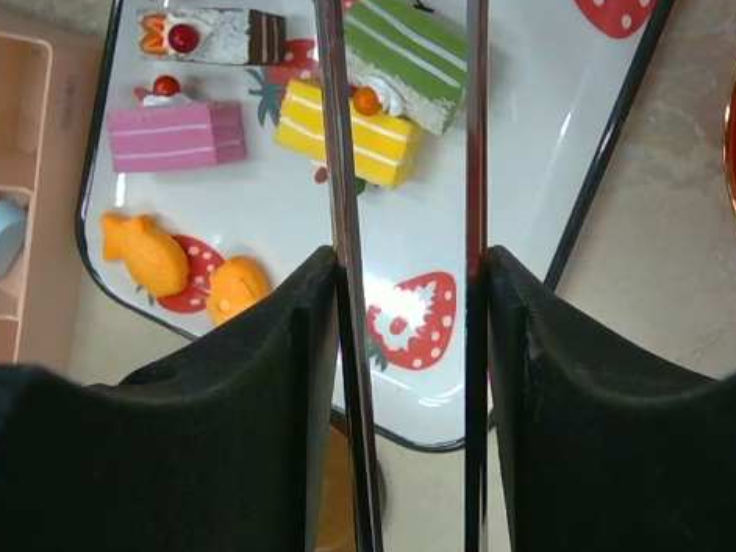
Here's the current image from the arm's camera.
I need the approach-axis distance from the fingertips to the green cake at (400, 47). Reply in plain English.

Projected onto the approach axis, the distance from the fingertips to the green cake at (400, 47) comes to 132 millimeters.

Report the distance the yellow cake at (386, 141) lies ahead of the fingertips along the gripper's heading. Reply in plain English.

The axial distance from the jaws to the yellow cake at (386, 141) is 112 millimeters.

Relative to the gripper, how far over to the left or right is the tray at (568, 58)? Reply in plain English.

The sideways correction needed to align the end effector with the tray at (568, 58) is 69 millimeters to the right.

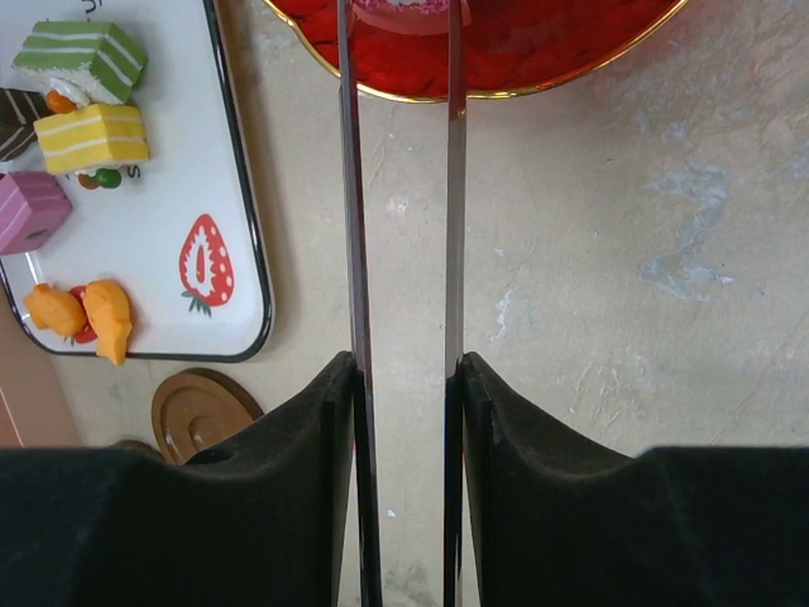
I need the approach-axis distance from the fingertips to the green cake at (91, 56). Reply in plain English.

Projected onto the approach axis, the distance from the fingertips to the green cake at (91, 56) comes to 189 millimeters.

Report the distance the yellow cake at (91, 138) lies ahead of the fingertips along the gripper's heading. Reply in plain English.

The axial distance from the jaws to the yellow cake at (91, 138) is 180 millimeters.

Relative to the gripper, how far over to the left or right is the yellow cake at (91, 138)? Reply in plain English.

The sideways correction needed to align the end effector with the yellow cake at (91, 138) is 189 millimeters to the left.

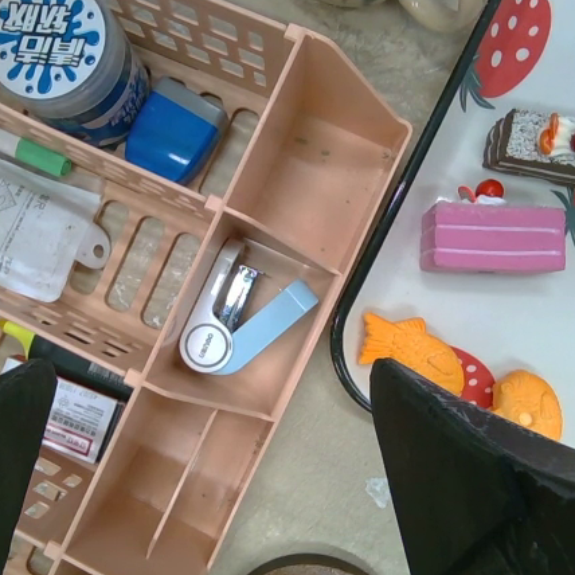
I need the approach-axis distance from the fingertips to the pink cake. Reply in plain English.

Projected onto the approach axis, the distance from the fingertips to the pink cake comes to 113 millimeters.

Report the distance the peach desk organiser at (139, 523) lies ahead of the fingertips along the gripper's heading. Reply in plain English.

The axial distance from the jaws to the peach desk organiser at (139, 523) is 7 millimeters.

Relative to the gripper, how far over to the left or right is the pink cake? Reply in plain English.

The sideways correction needed to align the end effector with the pink cake is 125 millimeters to the right.

